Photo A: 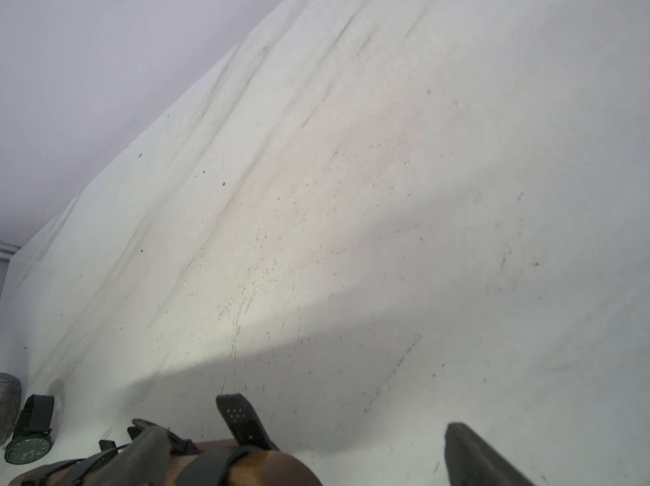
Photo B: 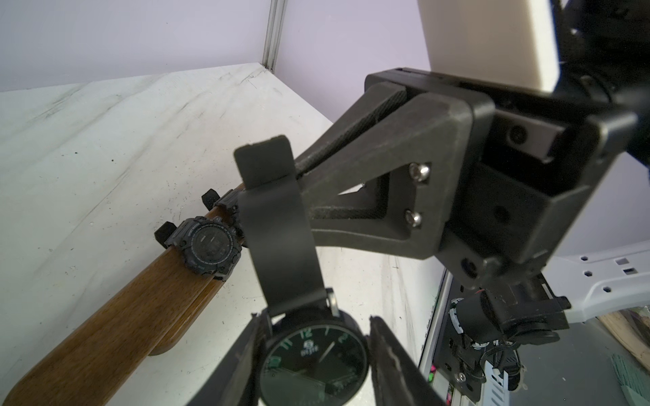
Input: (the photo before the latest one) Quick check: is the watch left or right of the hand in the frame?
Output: left
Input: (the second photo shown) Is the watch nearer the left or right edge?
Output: left
